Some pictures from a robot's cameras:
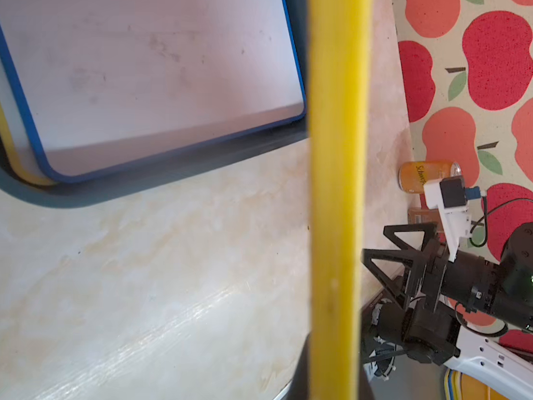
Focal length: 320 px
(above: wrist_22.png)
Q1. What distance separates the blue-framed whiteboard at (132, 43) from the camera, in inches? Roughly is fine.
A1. about 12 inches

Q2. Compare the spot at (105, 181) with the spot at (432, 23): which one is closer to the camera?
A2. the spot at (105, 181)

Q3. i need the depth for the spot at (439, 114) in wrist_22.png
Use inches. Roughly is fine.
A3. about 27 inches

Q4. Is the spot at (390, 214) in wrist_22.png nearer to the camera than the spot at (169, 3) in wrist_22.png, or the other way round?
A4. the spot at (169, 3) in wrist_22.png

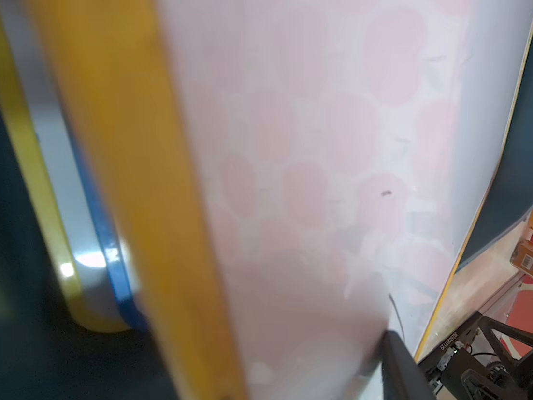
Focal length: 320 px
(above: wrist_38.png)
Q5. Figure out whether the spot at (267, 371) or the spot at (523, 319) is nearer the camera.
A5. the spot at (267, 371)

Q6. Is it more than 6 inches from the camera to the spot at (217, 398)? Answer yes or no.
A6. no

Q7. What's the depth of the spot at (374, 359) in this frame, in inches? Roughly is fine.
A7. about 4 inches

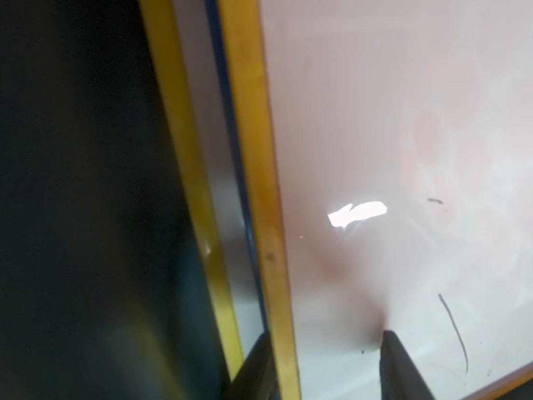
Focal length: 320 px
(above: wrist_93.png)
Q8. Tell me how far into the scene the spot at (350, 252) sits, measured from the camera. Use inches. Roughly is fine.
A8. about 3 inches

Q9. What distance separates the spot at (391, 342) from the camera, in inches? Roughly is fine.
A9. about 3 inches

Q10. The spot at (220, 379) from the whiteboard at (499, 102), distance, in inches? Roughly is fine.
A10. about 5 inches

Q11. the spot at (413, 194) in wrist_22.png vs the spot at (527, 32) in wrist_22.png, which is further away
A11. the spot at (413, 194) in wrist_22.png

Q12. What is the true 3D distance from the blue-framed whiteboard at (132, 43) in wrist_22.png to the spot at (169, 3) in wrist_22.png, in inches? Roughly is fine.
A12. about 2 inches

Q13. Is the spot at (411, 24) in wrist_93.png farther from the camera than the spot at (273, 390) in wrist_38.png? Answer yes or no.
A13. no

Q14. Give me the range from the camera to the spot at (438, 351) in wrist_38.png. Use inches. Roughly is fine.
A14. about 19 inches

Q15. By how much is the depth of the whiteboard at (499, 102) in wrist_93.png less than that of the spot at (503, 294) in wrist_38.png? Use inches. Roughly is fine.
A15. 21 inches

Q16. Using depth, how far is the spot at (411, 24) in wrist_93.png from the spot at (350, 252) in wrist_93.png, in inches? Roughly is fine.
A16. about 2 inches

